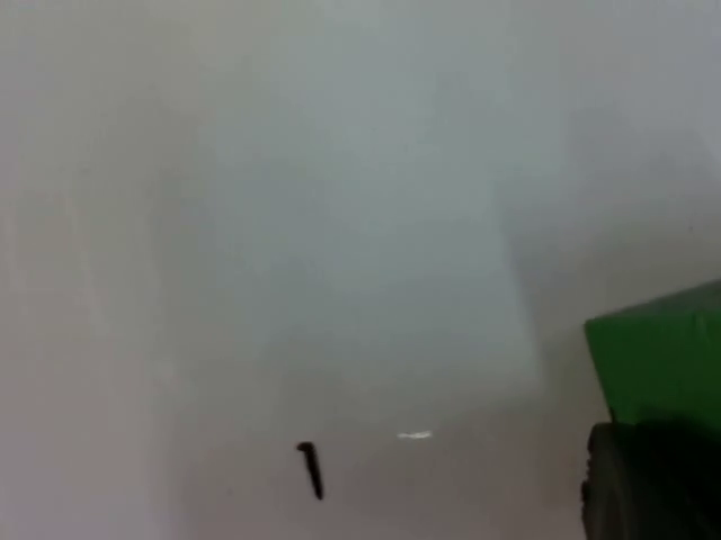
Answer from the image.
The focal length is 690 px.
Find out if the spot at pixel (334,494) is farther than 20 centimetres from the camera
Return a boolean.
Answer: False
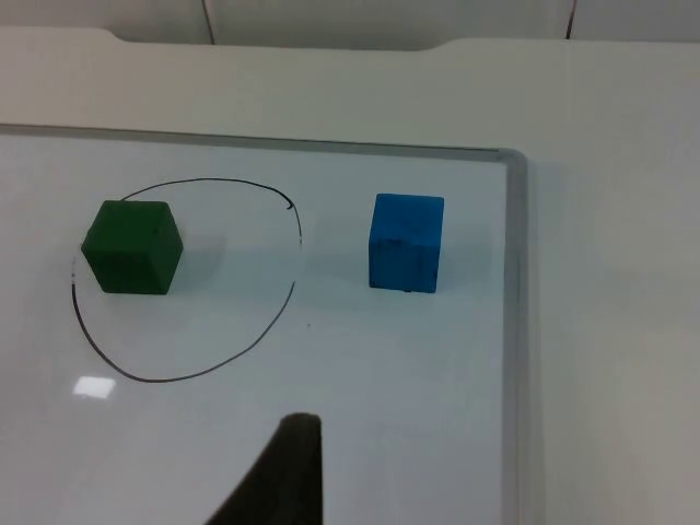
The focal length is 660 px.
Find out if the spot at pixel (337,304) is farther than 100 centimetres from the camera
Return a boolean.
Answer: False
